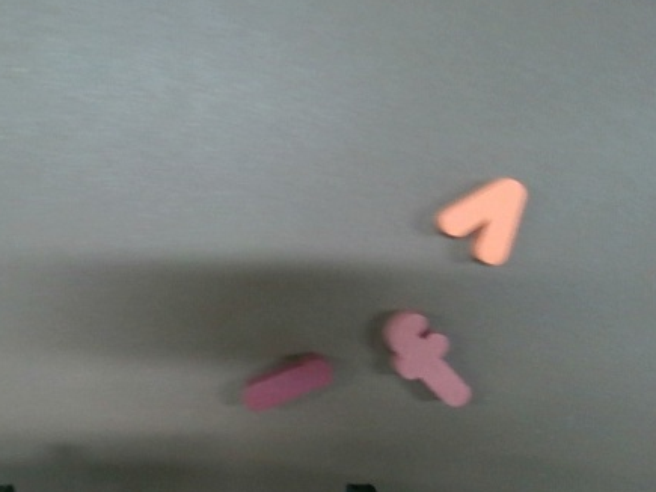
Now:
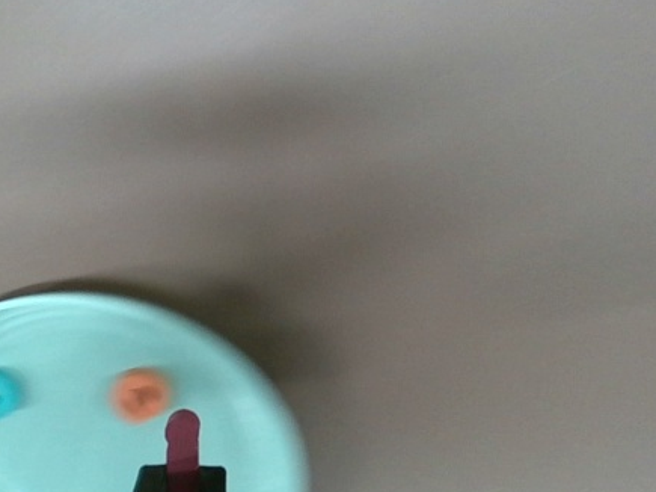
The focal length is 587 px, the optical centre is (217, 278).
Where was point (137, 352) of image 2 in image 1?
out of view
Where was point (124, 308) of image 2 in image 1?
out of view
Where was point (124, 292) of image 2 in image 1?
out of view
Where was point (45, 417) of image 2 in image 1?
out of view
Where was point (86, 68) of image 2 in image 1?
out of view
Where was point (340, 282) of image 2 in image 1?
out of view
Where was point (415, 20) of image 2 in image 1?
out of view
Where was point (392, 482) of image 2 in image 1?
out of view
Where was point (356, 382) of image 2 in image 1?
out of view
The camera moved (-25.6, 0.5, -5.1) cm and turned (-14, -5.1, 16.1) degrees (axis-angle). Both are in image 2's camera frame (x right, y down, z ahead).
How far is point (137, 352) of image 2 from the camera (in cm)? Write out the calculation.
In image 1: out of view, so can't triangulate
Depth: about 26.6 cm
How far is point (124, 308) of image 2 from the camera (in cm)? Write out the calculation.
In image 1: out of view, so can't triangulate
Depth: about 24.2 cm
